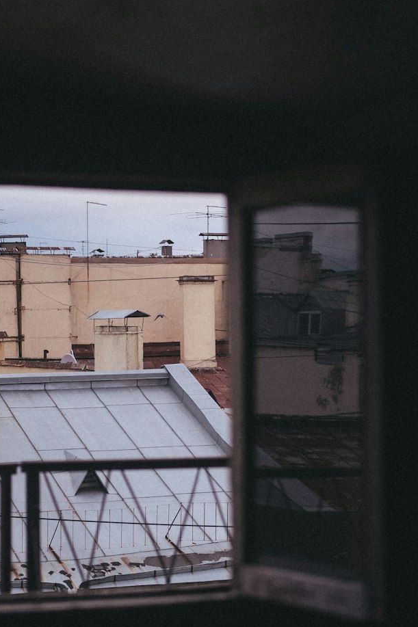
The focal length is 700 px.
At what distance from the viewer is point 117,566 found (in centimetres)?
506

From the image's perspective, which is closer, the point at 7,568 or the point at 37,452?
the point at 7,568

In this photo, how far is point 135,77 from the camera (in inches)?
104

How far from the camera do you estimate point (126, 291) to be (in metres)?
18.0

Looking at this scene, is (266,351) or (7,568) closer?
(7,568)

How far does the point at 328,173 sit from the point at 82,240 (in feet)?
53.4

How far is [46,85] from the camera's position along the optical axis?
277cm

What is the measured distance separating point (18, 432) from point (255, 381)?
4.05 meters

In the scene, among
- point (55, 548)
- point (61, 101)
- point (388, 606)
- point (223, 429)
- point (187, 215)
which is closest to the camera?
point (388, 606)

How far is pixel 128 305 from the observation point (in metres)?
18.1

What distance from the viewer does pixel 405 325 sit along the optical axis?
2351 mm

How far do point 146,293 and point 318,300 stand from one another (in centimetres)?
970

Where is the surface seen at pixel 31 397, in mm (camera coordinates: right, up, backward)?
(-1789, -850, -6943)

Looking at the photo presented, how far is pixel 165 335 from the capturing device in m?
17.3

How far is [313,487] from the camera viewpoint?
247 inches

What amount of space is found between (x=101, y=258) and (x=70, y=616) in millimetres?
15719

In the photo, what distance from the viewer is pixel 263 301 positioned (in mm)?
9395

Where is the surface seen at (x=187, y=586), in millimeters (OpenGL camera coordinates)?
(-96, -1234, -3093)

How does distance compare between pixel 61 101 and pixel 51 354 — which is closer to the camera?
pixel 61 101

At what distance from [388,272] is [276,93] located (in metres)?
0.89

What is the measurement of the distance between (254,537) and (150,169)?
61.6 inches

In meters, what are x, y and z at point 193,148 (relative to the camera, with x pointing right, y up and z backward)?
(-0.07, 0.69, -2.98)

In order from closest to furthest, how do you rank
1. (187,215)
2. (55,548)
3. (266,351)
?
(55,548), (266,351), (187,215)
